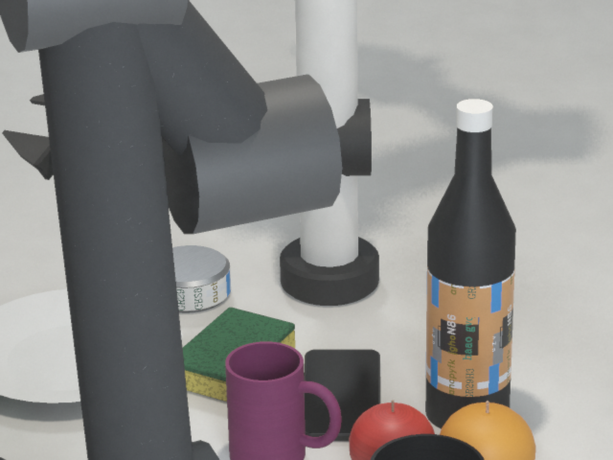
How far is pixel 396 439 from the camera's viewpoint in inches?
61.21

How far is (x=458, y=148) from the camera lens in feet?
5.357

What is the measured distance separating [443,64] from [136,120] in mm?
1241

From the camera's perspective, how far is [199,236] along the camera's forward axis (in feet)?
6.809

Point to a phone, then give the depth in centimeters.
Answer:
(346,383), 179.1 centimeters

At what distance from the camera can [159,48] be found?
128.3cm

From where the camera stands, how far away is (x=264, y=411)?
1.646 metres

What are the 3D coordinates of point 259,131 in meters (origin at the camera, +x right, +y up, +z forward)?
(-0.033, 0.068, 1.347)

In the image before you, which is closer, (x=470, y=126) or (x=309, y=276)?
(x=470, y=126)

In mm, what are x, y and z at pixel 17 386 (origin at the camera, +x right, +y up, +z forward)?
(-266, -144, 1795)

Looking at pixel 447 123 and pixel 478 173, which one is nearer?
pixel 478 173

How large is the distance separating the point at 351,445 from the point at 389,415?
0.043 m

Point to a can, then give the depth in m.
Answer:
(200, 277), 1.921 m

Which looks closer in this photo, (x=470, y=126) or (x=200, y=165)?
(x=200, y=165)

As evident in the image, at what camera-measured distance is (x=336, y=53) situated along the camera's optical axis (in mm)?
1825

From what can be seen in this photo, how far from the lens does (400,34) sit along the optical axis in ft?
8.469

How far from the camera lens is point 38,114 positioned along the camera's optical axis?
2.368 metres

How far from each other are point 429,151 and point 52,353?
590 mm

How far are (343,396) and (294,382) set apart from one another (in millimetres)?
134
